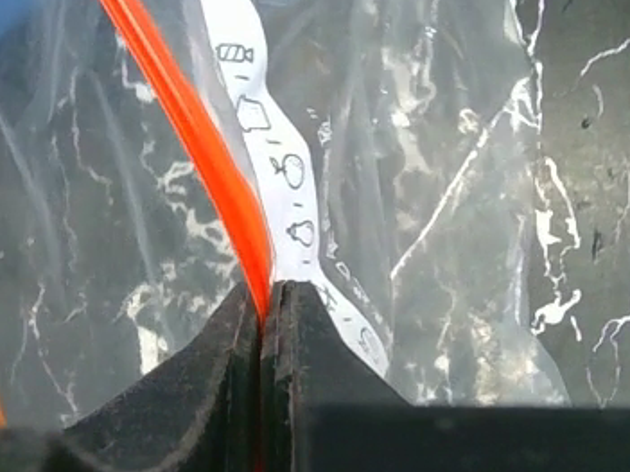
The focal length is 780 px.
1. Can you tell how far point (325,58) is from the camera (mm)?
372mm
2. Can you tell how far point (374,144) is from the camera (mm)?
369mm
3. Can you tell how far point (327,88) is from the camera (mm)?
371mm
